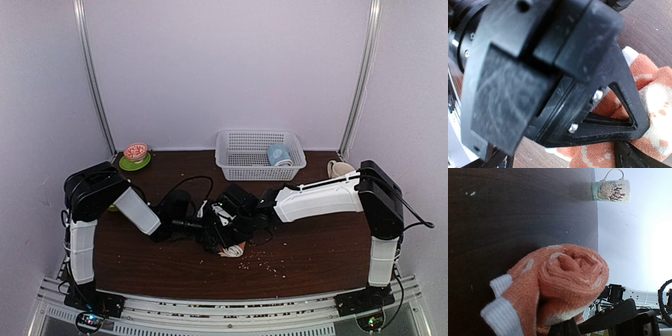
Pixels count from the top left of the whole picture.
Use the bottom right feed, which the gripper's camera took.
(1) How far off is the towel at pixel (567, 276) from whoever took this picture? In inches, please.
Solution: About 2.6 inches from the camera.
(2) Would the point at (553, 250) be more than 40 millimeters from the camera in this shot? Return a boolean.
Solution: True
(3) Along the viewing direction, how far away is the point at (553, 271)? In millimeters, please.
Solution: 66 millimeters or so.
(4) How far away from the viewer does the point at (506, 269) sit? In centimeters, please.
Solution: 6.6 centimeters, roughly.
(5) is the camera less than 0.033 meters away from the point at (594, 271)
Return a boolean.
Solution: False
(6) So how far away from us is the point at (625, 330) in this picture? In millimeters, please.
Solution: Roughly 112 millimeters.
